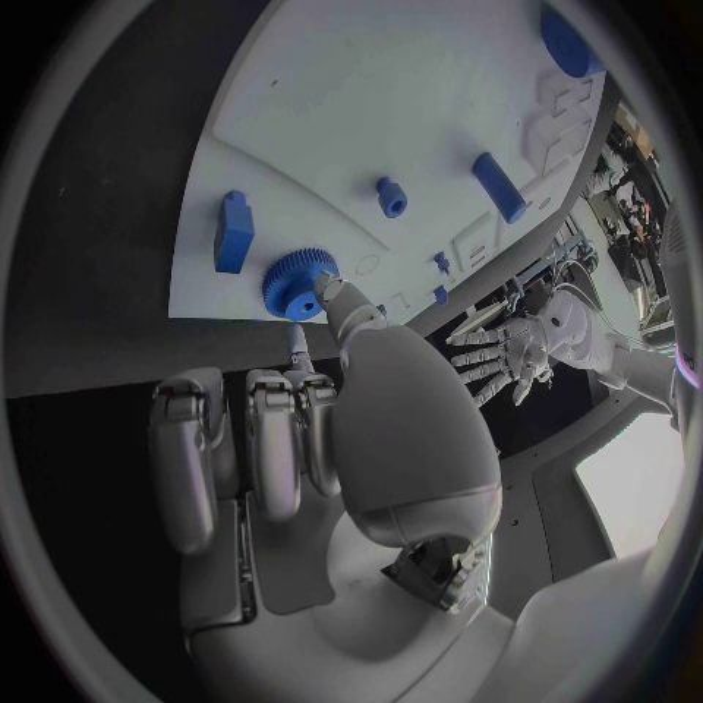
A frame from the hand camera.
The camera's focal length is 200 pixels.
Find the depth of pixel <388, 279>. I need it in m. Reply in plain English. Seen from the camera, pixel <388, 279> lies at a depth of 0.205 m.
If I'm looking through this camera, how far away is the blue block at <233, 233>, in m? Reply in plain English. The blue block at <233, 233> sits 0.063 m from the camera.
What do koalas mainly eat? Eucalyptus leaves
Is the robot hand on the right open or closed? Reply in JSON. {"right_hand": "open"}
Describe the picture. A robot hand reaches toward blue parts on a pale surface, with another robot hand visible to the right.
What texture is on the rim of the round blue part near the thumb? Ridged, with small teeth
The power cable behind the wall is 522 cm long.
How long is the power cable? The power cable is 522 cm long.
